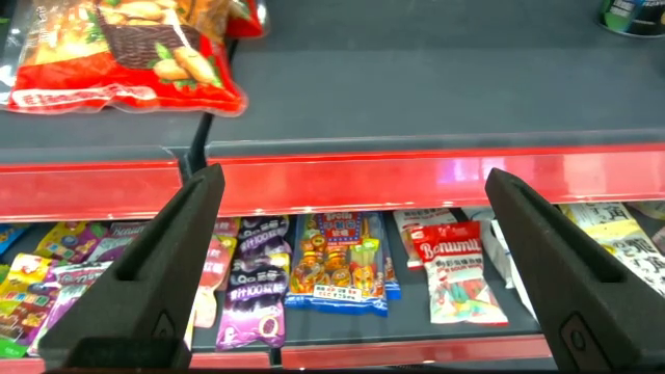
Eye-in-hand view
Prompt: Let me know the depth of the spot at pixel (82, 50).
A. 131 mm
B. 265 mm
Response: B

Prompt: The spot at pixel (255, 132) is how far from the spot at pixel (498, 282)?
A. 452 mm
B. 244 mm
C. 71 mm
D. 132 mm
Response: A

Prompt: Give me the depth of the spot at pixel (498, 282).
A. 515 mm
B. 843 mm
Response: A

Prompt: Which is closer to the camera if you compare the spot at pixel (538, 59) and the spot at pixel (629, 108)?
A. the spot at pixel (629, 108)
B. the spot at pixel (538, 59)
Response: A

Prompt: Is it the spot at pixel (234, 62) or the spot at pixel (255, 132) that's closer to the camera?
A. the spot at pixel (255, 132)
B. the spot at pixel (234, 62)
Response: A

